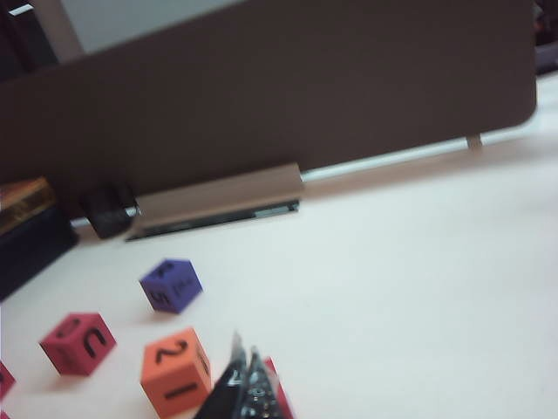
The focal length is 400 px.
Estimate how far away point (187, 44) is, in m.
0.698
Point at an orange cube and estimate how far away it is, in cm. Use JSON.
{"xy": [176, 370], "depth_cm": 36.0}
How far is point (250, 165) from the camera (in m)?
0.808
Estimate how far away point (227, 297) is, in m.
0.527
